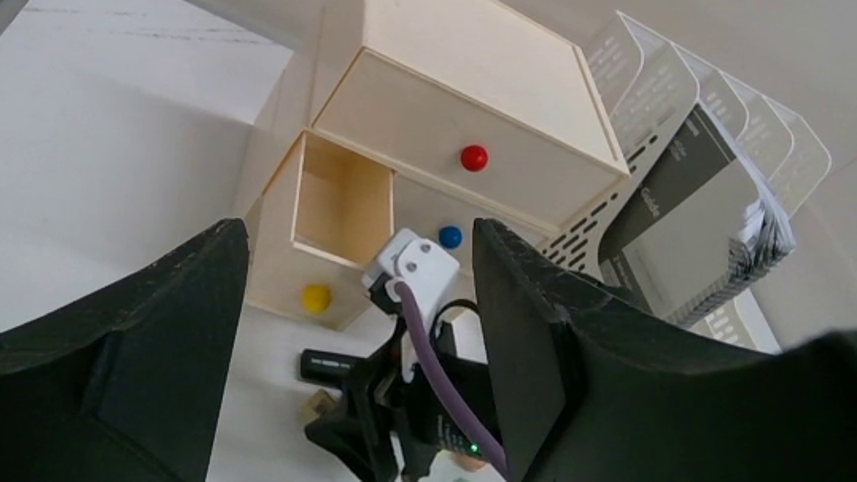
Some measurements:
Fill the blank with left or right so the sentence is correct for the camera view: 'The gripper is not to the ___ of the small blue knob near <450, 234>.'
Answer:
right
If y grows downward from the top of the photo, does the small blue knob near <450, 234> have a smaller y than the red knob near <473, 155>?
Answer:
no
